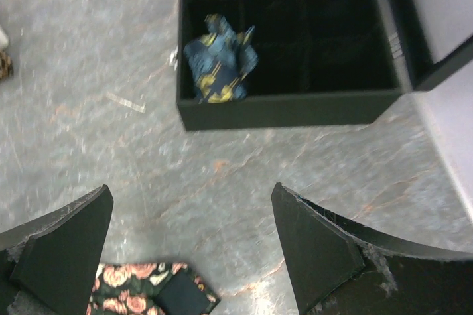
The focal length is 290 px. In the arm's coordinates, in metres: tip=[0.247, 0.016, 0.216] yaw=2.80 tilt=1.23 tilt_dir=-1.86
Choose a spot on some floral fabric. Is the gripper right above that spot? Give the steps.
Floral fabric: at (128, 283)
Spot straight below the gripper: (216, 232)
Gap right in the picture ≈ -0.102 m
Gap up in the picture ≈ -0.059 m
Picture right, in the arm's axes = (cos(yaw), sin(yaw)) = (cos(2.80), sin(2.80)) = (-0.942, 0.335)
Picture up, in the arm's axes = (-sin(yaw), cos(yaw)) = (-0.335, -0.942)
Move = gap right * picture right + gap up * picture up = -0.102 * (-0.942, 0.335) + (-0.059) * (-0.335, -0.942) = (0.116, 0.021) m
Goal = tip + move = (0.247, 0.016) + (0.116, 0.021) = (0.363, 0.037) m
Distance to move = sqrt(0.116^2 + 0.021^2) = 0.118 m
Lined up (within 0.02 m)? 0.118 >= 0.02, so no
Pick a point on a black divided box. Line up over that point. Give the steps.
Black divided box: at (323, 79)
Spot straight below the gripper: (216, 232)
Gap right in the picture ≈ 0.145 m
Gap up in the picture ≈ 0.190 m
Picture right, in the arm's axes = (cos(yaw), sin(yaw)) = (cos(2.80), sin(2.80)) = (-0.942, 0.335)
Picture up, in the arm's axes = (-sin(yaw), cos(yaw)) = (-0.335, -0.942)
Move = gap right * picture right + gap up * picture up = 0.145 * (-0.942, 0.335) + 0.190 * (-0.335, -0.942) = (-0.200, -0.130) m
Goal = tip + move = (0.247, 0.016) + (-0.200, -0.130) = (0.047, -0.114) m
Distance to move = sqrt((-0.200)^2 + (-0.130)^2) = 0.239 m
Lined up to begin with (within 0.02 m)? 0.239 >= 0.02, so no
